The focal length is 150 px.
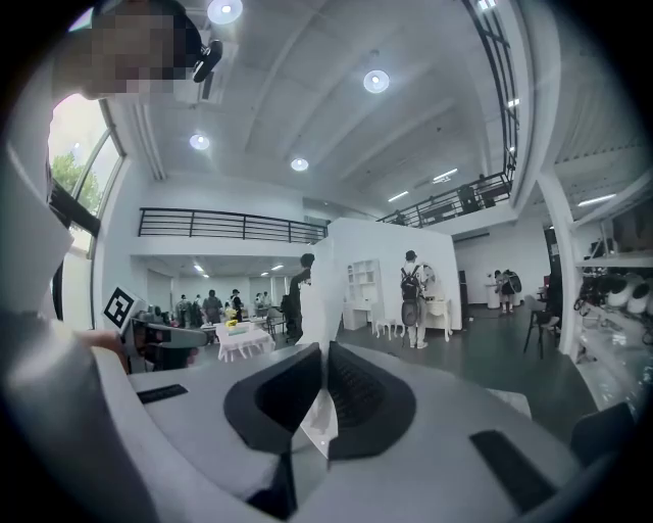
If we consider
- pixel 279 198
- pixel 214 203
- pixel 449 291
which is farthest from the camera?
pixel 279 198

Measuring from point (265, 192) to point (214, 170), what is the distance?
1804 millimetres

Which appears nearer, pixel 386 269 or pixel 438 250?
pixel 438 250

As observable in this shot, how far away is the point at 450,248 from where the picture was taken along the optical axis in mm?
2749

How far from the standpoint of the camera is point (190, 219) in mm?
3192

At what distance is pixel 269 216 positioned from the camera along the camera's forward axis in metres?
4.656

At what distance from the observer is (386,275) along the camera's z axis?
153.18 inches

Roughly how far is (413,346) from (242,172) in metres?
6.574

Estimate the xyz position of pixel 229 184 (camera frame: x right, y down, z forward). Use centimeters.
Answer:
(-299.4, -243.4, 396.2)

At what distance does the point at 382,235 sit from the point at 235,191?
452.9cm

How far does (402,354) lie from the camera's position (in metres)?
2.299

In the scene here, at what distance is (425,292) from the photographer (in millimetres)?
3116

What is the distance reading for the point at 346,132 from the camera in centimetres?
401.0

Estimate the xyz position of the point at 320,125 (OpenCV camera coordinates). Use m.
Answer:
(-0.173, -4.151, 3.697)

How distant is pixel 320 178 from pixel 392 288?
16.938 ft

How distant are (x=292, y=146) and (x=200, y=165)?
9.896 feet

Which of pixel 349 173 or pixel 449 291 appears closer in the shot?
pixel 449 291

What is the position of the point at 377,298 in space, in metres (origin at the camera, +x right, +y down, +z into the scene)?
(1.337, 0.934, 3.930)

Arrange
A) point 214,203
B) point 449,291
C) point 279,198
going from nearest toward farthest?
point 449,291 → point 214,203 → point 279,198

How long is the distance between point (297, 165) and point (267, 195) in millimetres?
1380

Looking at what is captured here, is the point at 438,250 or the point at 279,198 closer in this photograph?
the point at 438,250

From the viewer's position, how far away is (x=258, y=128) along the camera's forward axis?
345.3cm

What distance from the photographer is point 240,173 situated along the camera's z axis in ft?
13.715
